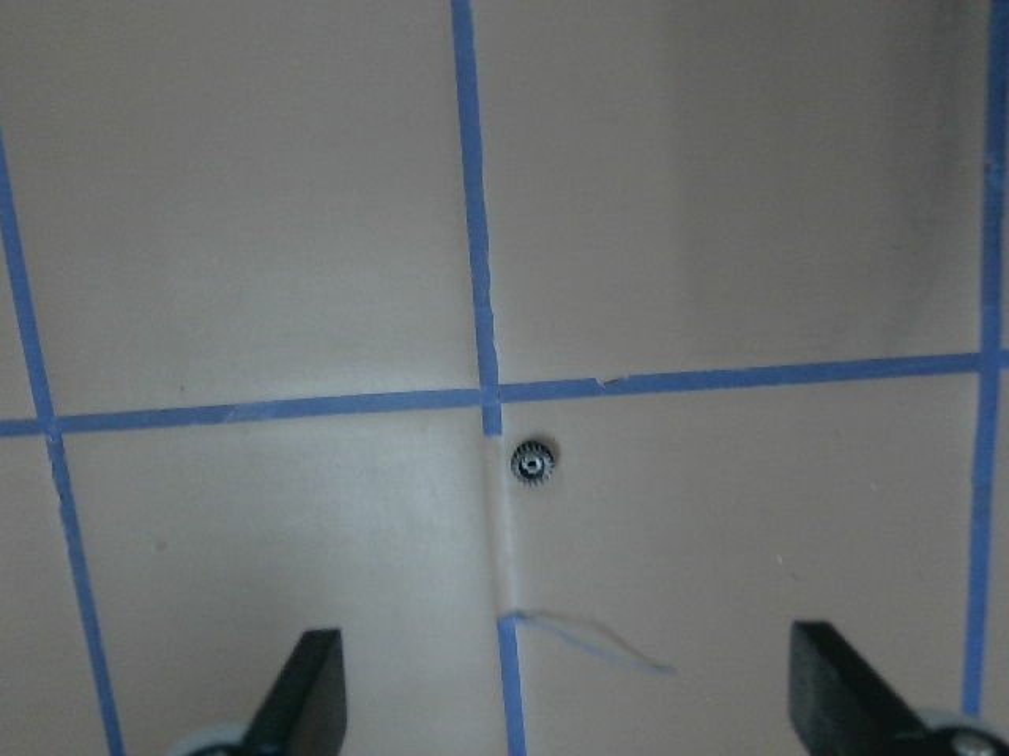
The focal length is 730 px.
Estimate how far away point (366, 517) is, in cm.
39.4
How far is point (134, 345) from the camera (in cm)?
38.5
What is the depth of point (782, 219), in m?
0.350
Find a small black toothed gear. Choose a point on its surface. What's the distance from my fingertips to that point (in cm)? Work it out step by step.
Where the fingertips would meet: pixel (561, 641), depth ≈ 16.0 cm
Small black toothed gear: pixel (533, 463), depth ≈ 37.8 cm
Forward = object depth − fingertip depth = 37.8 − 16.0 = 21.8 cm
Right of the fingertips ≈ 0.2 cm
Down from the fingertips ≈ -1.3 cm
Straight-line distance = √(forward² + right² + down²) = √(21.8² + 0.2² + (-1.3)²) = 21.8 cm
